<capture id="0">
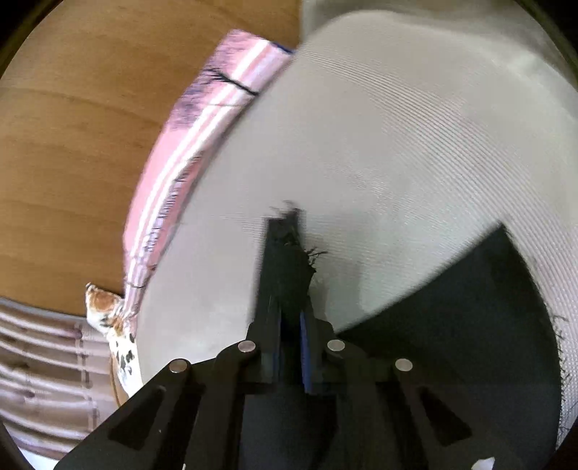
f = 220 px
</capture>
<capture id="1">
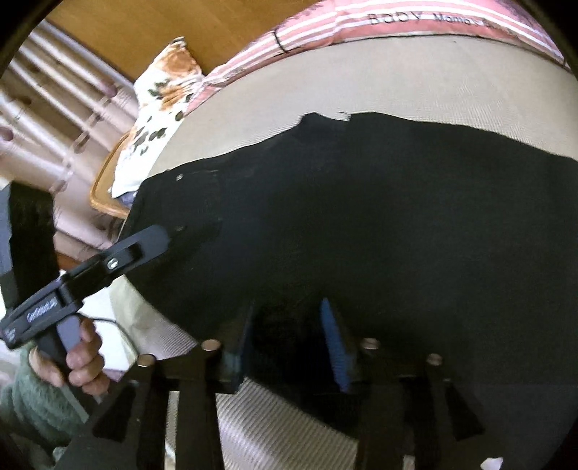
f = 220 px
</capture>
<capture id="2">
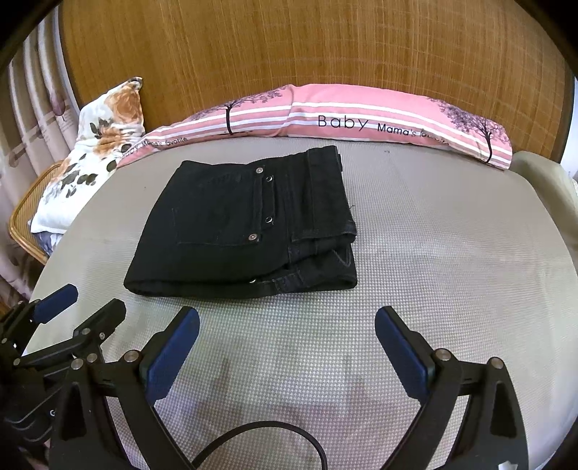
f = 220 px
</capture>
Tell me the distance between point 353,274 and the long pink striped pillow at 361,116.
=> about 314 mm
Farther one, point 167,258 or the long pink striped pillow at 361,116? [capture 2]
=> the long pink striped pillow at 361,116
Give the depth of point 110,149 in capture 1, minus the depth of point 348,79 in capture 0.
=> 552 mm
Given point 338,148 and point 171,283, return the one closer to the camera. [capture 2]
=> point 171,283
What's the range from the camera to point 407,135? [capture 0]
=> about 132 mm
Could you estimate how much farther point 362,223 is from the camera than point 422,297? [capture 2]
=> about 69 mm
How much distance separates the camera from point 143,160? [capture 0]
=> about 446 mm
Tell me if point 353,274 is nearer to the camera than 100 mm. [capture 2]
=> nope
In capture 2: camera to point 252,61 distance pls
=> about 436 mm
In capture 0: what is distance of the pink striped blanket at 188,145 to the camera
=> about 310 mm
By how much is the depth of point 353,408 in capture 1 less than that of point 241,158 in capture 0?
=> 191 mm
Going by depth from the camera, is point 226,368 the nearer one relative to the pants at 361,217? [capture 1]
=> yep
